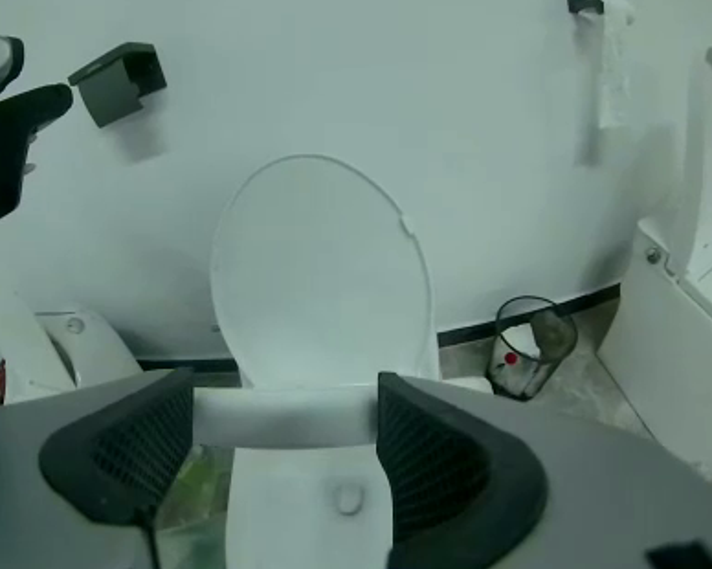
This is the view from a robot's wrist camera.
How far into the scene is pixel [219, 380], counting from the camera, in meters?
0.986
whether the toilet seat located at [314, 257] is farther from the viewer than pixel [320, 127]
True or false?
false
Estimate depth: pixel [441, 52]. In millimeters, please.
467
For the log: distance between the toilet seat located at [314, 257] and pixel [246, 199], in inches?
5.2
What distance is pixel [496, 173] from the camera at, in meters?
0.659
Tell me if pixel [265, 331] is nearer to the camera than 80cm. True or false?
true
